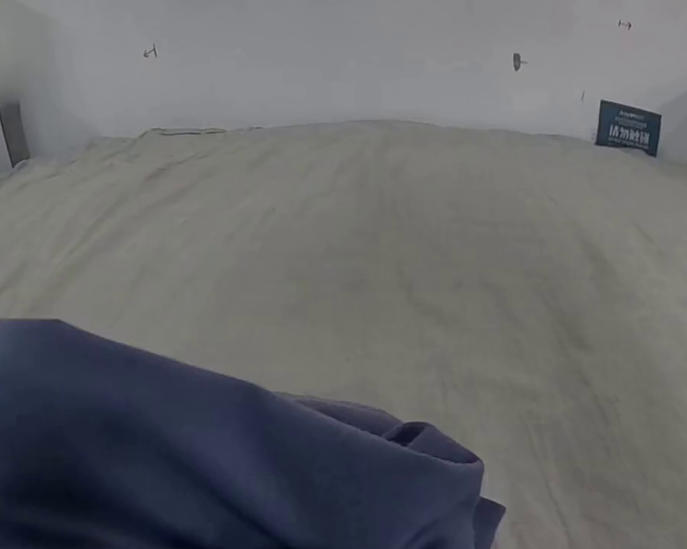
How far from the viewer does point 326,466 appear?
0.100 meters

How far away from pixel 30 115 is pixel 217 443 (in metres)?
1.738

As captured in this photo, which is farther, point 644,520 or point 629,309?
point 629,309

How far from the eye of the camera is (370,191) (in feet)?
1.348

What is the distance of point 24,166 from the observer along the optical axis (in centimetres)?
103.4

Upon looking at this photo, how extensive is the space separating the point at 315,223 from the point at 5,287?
10.61 inches

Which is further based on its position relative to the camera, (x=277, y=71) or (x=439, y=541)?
(x=277, y=71)

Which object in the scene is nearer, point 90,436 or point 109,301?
point 90,436

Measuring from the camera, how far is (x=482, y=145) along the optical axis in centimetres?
69.4

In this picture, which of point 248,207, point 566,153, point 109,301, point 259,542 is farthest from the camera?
point 566,153

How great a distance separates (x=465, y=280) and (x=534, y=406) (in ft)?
0.348

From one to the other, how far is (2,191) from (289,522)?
1013mm

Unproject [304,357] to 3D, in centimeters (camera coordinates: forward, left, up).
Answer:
(19.7, 1.8, -3.8)

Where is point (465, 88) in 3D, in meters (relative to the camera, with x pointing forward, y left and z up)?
(1.014, -0.300, 0.480)

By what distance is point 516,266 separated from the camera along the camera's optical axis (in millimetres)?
274

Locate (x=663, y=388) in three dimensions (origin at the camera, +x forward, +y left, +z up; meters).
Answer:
(0.170, -0.159, -0.046)

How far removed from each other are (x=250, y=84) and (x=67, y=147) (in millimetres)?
728

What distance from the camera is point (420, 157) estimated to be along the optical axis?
56.2 centimetres

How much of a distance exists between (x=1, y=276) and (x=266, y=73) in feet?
3.117

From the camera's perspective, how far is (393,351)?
199 millimetres

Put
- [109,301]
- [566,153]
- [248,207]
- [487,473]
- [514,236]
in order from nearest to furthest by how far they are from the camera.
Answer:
[487,473]
[109,301]
[514,236]
[248,207]
[566,153]

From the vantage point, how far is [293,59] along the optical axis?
1066mm

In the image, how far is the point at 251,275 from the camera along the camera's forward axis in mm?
271
